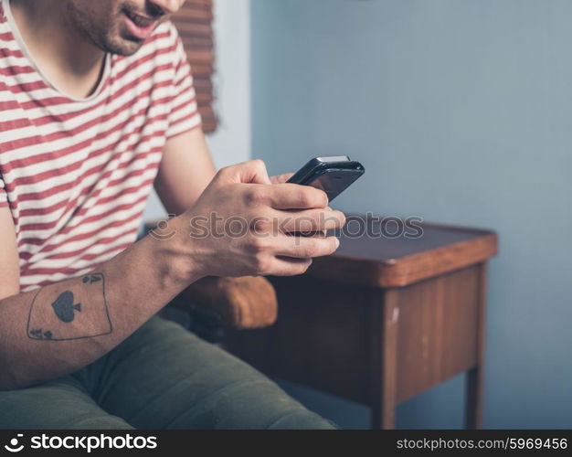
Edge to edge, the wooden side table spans 1.5 ft.
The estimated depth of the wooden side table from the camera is 5.5 ft.
